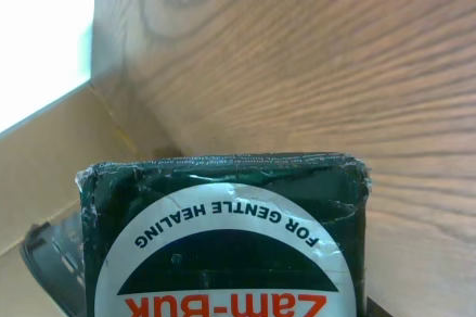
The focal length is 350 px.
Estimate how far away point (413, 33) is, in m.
0.157
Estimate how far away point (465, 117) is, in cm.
16.2
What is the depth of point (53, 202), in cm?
82.1
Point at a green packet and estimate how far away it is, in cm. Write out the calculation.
Location: (223, 235)
Endpoints: (86, 271), (363, 271)
Apparent size = 363 - 86 = 277 px
Real size: about 5.8 cm
Depth = focal length * real size / apparent size = 350 * 5.8 / 277 = 7.3 cm
